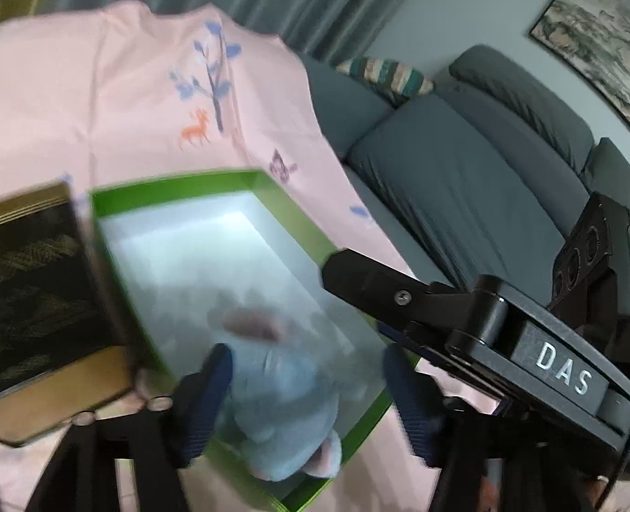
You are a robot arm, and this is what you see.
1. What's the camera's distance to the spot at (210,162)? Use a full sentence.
The distance between the lens and the spot at (210,162) is 396 millimeters.
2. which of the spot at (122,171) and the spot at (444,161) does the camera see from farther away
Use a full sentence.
Looking at the spot at (122,171) and the spot at (444,161), the one further back is the spot at (444,161).
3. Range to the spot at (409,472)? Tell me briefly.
The spot at (409,472) sits 220 millimeters from the camera.
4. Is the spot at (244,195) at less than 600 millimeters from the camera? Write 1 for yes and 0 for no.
1
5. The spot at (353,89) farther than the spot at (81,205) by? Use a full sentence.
Behind the spot at (81,205), at a greater camera distance, sits the spot at (353,89), by 521 millimeters.
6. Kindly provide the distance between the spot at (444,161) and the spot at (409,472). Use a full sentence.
The spot at (409,472) lies at a distance from the spot at (444,161) of about 680 millimeters.
